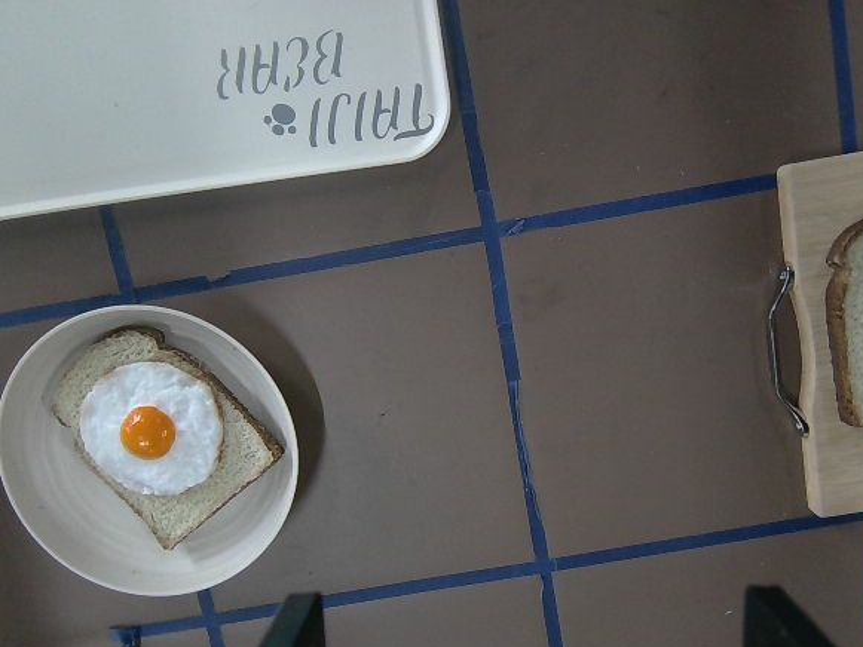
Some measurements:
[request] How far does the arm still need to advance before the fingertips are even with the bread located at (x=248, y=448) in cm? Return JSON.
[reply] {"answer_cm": 29.6}
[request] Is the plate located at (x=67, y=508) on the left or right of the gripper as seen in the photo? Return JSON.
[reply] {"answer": "left"}
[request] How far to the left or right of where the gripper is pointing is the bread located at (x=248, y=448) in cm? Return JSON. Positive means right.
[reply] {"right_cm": -16.6}
